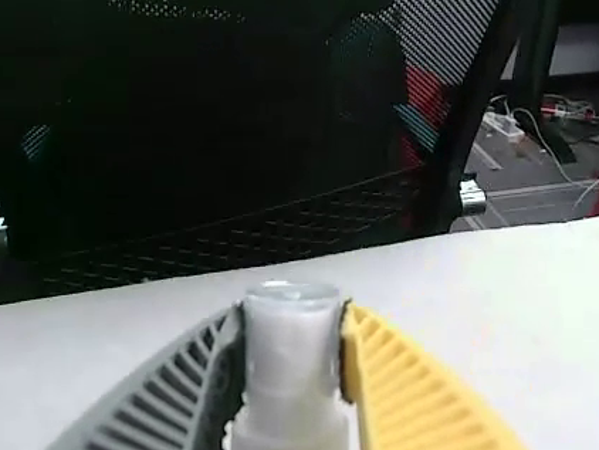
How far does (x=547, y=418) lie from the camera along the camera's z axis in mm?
308

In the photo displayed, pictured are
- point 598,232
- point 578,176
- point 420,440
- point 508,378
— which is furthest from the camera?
point 578,176

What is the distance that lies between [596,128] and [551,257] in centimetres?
198.3

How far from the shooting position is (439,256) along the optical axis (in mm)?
409

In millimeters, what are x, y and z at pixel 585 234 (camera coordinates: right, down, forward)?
(190, 7, 425)

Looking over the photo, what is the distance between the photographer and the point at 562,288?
15.02 inches

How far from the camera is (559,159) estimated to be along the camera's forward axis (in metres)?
1.992

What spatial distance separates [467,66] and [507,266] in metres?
0.232

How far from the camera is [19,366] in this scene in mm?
345

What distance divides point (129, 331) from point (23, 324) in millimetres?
62

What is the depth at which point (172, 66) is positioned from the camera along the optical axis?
0.472 m

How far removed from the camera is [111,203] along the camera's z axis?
56.6cm

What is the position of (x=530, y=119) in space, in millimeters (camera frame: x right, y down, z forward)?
(796, -362, 2182)

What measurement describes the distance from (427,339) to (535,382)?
0.058 metres

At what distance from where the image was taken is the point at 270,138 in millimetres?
551

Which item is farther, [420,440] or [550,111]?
[550,111]

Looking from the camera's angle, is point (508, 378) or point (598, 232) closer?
point (508, 378)

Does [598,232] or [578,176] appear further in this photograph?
[578,176]

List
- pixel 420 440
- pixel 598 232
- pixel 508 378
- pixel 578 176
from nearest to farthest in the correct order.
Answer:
pixel 420 440 < pixel 508 378 < pixel 598 232 < pixel 578 176

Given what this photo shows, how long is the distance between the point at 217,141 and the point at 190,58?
89 mm

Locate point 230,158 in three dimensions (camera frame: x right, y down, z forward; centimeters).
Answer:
(-6.0, -5.8, 55.7)

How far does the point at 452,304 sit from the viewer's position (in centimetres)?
37.3

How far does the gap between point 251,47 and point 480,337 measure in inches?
10.37
